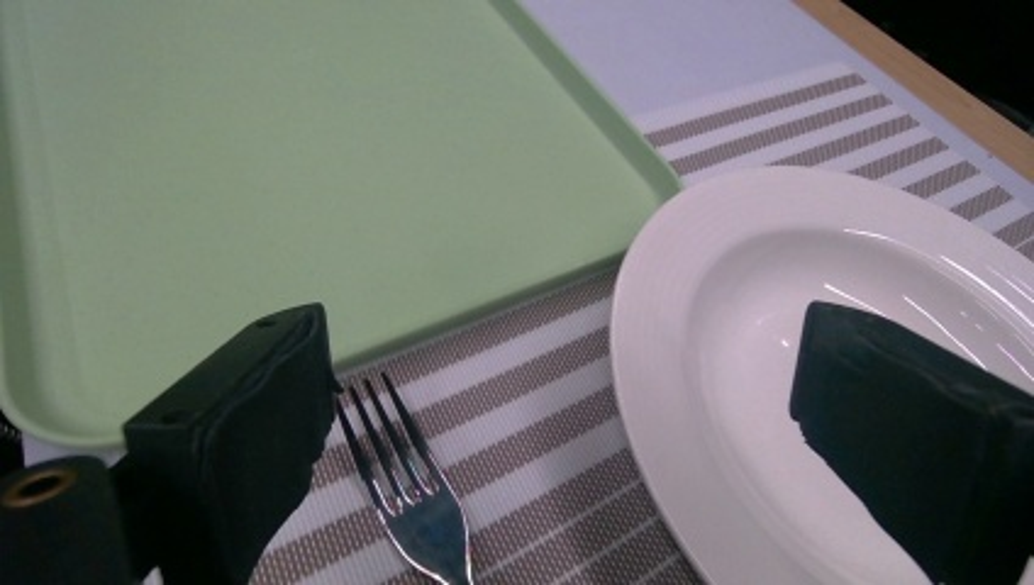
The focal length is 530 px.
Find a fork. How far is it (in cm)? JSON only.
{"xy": [415, 503], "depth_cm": 16.8}
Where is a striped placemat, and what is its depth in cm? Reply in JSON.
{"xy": [503, 383], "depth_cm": 19.7}
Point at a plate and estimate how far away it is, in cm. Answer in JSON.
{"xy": [774, 237], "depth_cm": 22.3}
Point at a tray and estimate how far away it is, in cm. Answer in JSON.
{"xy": [364, 157], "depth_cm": 24.8}
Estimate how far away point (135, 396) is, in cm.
17.4
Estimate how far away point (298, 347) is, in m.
0.080
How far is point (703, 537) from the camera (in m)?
0.144
